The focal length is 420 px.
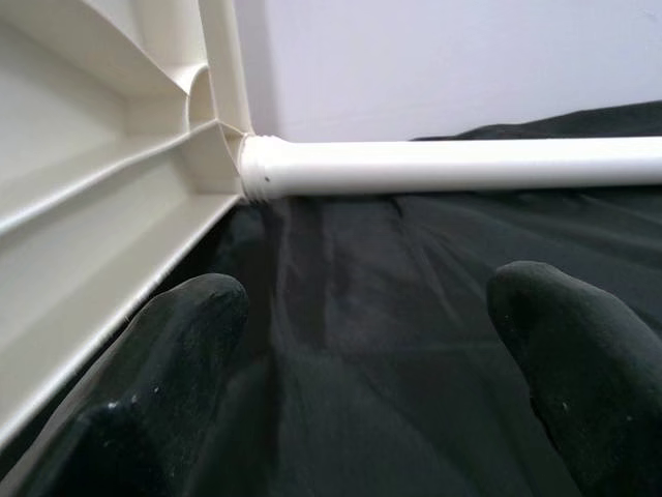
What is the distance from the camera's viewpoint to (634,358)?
0.060 metres

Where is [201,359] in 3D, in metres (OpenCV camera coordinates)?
(-0.024, 0.021, 0.077)

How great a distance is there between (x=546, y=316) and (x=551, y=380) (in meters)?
0.012

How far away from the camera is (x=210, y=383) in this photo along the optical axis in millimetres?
80

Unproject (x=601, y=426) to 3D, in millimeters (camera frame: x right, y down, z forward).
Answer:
(41, 27, 63)

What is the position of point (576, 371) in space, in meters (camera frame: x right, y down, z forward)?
(0.041, 0.021, 0.069)

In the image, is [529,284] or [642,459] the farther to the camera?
[529,284]

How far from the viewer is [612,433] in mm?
61

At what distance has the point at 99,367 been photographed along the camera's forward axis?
0.063 m

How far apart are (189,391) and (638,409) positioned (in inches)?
2.66

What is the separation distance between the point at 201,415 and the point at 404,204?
12.48 inches

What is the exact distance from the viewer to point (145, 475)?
0.061 meters

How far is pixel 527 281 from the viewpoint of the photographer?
0.289 ft

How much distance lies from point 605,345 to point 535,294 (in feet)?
0.066

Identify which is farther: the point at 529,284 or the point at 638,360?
the point at 529,284

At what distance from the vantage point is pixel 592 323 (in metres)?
0.069

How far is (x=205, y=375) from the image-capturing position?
7.8 centimetres

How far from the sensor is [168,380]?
64mm

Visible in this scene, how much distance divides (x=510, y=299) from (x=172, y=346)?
0.229ft

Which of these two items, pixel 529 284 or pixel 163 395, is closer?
pixel 163 395
